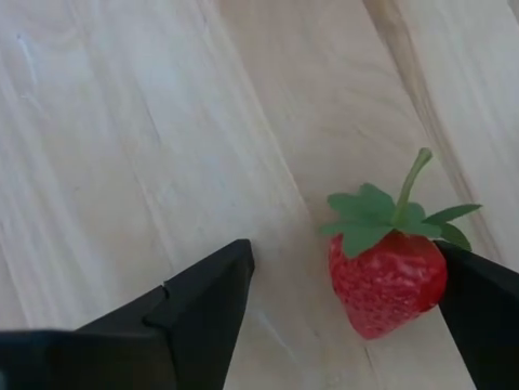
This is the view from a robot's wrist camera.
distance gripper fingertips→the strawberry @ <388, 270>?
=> approx. 25 mm
